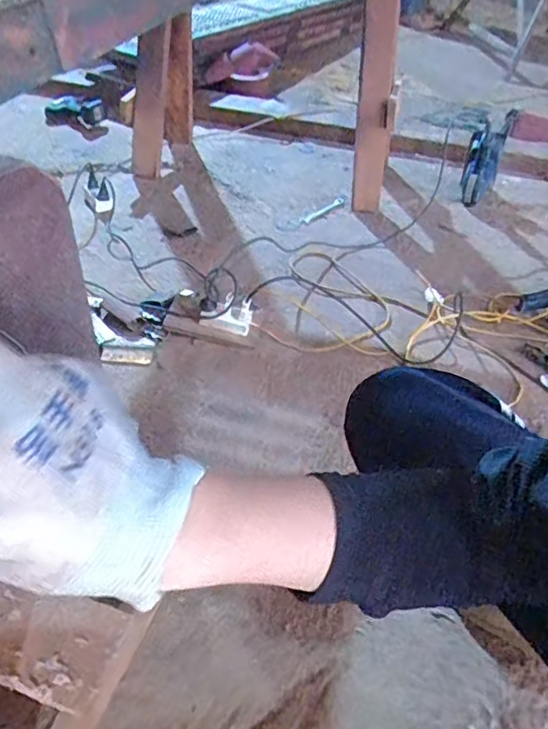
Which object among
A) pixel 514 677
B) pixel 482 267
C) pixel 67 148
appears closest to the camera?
pixel 514 677

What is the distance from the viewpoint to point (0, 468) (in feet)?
0.55

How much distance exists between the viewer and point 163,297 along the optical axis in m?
1.23

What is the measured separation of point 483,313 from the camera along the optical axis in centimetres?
128.2

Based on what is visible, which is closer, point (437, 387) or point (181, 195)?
point (437, 387)

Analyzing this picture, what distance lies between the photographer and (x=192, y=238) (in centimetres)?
148.3

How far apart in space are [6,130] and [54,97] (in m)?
0.24

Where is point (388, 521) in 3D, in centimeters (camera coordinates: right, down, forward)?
(6.0, 8.3, 29.7)

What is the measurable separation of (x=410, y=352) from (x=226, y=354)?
39.3cm

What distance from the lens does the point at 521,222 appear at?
1661 millimetres

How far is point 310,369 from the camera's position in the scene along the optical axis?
3.780 ft

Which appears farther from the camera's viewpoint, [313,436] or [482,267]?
[482,267]

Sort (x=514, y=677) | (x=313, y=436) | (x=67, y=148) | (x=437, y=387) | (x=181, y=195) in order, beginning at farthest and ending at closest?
(x=67, y=148), (x=181, y=195), (x=313, y=436), (x=514, y=677), (x=437, y=387)

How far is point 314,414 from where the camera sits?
106.8 centimetres

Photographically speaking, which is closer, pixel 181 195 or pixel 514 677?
pixel 514 677

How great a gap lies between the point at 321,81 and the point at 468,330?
5.585 ft

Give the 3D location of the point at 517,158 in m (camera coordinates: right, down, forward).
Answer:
(0.810, -0.684, 1.885)

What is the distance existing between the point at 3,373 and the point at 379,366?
104.2 centimetres

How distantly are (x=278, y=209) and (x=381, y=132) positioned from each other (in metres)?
0.35

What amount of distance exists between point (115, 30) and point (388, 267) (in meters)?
1.19

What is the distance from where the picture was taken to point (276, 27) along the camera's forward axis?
2.52 meters

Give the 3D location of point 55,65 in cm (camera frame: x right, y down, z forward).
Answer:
(-10.2, -13.9, 26.6)

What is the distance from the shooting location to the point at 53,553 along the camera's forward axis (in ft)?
0.60
